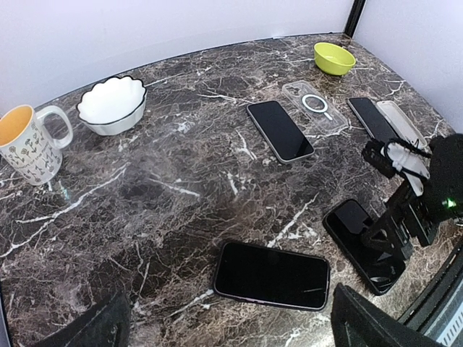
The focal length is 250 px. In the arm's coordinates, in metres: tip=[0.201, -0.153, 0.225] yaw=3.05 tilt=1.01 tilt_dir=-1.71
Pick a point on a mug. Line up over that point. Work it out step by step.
Mug: pixel (30, 148)
Where the gripper would land: (216, 316)
Gap right in the image ≈ -0.287 m
Gap up in the image ≈ 0.188 m
Image right, in the arm's axes = (cos(yaw), sin(yaw)) = (cos(3.05), sin(3.05)) = (-0.996, 0.091)
Image up, in the arm's axes = (-sin(yaw), cos(yaw)) = (-0.091, -0.996)
Move = gap right × image right + gap up × image up = -0.287 × (-0.996, 0.091) + 0.188 × (-0.091, -0.996) = (0.269, -0.213) m
Target = tip + move = (0.201, -0.153) + (0.269, -0.213) = (0.470, -0.366) m
Distance to move = √(0.269² + (-0.213)²) = 0.343 m
Already lined up (within 0.02 m)? 0.343 ≥ 0.02, so no
